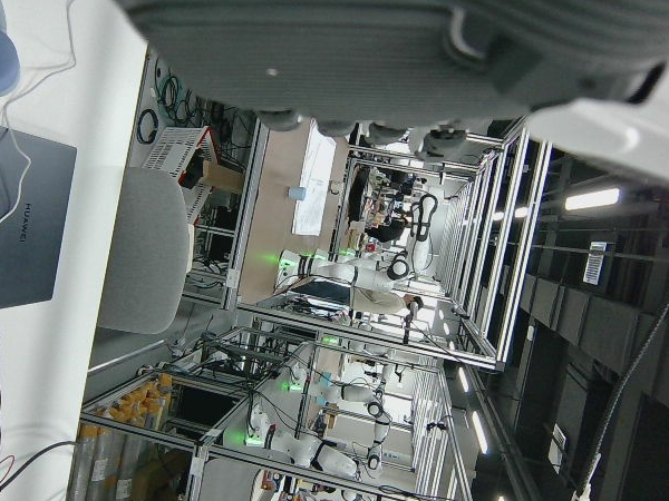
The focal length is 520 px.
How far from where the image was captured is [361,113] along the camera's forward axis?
0.117 m

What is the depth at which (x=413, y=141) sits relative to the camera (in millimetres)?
198

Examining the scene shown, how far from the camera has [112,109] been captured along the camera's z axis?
3.340 ft

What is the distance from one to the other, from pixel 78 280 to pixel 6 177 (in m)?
0.237

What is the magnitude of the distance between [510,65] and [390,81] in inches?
0.94

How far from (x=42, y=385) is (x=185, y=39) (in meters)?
1.095

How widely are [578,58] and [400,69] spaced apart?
0.105ft

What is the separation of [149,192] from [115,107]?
0.667 ft

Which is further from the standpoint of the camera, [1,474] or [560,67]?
[1,474]

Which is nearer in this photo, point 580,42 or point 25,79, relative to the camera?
point 580,42

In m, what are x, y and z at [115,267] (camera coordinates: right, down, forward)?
(-0.497, 0.039, 1.174)

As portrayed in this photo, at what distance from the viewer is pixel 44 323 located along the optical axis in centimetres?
98.6

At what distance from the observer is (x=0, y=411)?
37.73 inches

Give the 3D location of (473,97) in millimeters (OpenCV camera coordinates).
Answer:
(29, -32, 106)

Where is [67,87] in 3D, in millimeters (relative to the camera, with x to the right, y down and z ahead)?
(-489, -299, 943)

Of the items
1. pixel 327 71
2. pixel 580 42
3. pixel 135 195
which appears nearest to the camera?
pixel 580 42

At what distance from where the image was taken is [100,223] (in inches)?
40.93

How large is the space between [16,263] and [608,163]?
40.33 inches

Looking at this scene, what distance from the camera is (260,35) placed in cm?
9.5

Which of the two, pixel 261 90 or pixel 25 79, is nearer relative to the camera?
pixel 261 90

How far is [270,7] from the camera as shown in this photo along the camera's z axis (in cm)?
8.8

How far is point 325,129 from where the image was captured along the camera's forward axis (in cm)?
18.3

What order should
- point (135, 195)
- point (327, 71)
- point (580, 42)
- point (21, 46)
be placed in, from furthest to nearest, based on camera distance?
1. point (135, 195)
2. point (21, 46)
3. point (327, 71)
4. point (580, 42)
